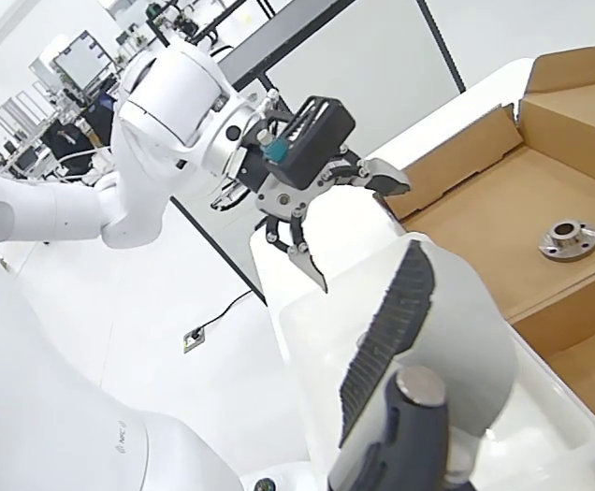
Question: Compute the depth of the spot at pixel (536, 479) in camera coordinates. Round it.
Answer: 34 centimetres

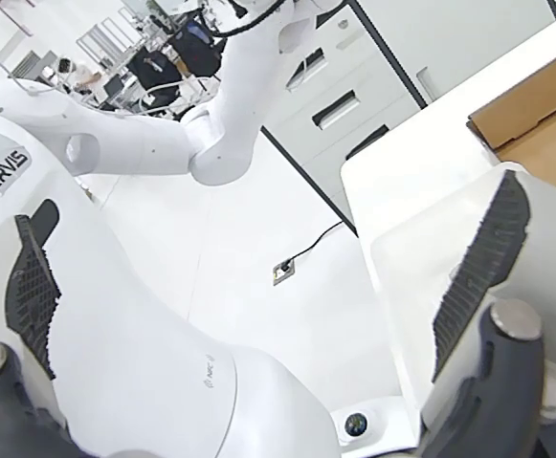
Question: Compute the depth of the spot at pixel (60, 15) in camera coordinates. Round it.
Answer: 564 centimetres

